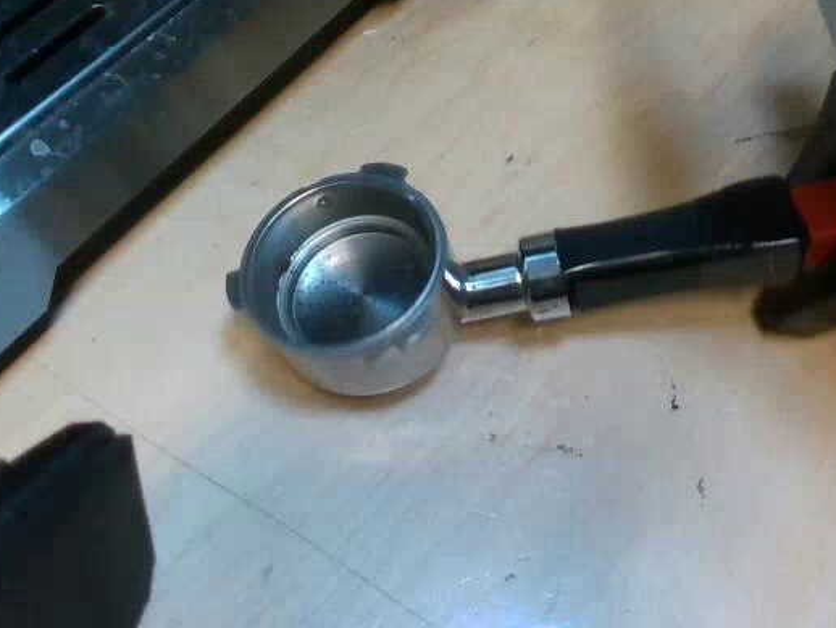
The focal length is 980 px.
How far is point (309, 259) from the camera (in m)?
0.295
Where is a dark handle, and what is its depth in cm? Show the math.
Pixel: (741, 236)
Edges: (567, 282), (803, 223)
Size in pixels = √((803 − 567)² + (282 − 223)²) = 243 px
Real size ≈ 6.8 cm
Distance = focal length × real size ÷ size in pixels = 980 × 6.8 ÷ 243 = 27.4 cm
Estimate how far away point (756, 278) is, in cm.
28.6
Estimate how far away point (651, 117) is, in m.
0.368
